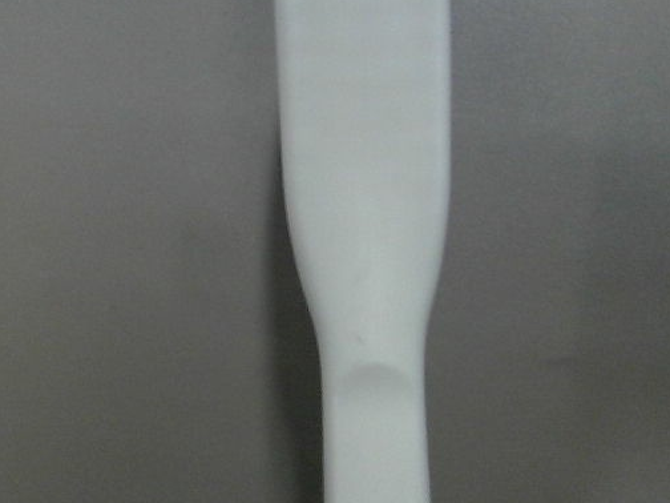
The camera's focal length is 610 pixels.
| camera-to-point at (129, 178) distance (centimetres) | 28.1 |
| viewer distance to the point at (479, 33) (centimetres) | 26.0 |
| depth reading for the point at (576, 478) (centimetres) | 25.8 |
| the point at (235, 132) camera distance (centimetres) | 27.4 |
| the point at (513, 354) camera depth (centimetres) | 26.0 |
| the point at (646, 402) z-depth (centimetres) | 25.4 |
